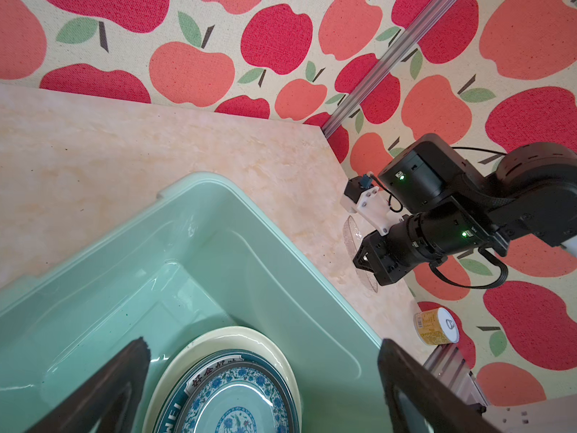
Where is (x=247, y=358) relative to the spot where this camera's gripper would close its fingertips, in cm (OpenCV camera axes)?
(-4.5, 12.7, 22.4)

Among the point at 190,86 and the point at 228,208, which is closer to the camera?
the point at 228,208

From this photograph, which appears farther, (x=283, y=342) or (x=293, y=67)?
(x=293, y=67)

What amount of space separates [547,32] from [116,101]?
873mm

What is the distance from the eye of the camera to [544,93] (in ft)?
1.829

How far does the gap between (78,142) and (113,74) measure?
0.482 ft

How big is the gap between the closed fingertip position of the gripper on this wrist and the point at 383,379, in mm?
47

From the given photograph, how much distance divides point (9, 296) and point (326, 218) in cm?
58.8

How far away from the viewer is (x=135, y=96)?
0.472 metres

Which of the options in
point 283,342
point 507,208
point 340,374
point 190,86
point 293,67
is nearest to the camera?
point 507,208

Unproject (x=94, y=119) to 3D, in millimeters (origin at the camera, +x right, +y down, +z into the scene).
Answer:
(-349, -162, 397)

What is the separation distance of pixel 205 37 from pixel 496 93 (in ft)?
2.152

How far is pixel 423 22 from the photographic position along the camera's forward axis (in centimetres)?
66.8

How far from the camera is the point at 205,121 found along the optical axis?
55.7 centimetres

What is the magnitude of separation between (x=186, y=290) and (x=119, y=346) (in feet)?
0.341

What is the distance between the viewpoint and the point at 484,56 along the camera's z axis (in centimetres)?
61.2

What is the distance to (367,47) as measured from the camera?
2.252 feet

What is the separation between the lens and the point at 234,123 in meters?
0.615

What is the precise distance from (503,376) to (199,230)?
820 millimetres

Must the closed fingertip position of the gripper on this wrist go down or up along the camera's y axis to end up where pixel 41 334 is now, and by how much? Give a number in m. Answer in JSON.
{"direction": "down", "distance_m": 0.041}

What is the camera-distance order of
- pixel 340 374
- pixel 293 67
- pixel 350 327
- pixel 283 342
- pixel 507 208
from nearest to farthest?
pixel 507 208 < pixel 350 327 < pixel 340 374 < pixel 283 342 < pixel 293 67

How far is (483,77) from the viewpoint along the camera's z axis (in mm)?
618

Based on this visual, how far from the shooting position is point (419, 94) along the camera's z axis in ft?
2.345

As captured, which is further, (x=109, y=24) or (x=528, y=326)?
(x=528, y=326)

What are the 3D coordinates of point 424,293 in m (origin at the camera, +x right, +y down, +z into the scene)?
(0.398, 0.213, 0.772)

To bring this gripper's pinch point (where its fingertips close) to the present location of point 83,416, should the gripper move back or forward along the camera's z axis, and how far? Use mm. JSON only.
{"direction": "back", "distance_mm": 38}

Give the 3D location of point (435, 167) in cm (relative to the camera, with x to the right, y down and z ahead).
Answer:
(13.7, -4.3, 24.5)
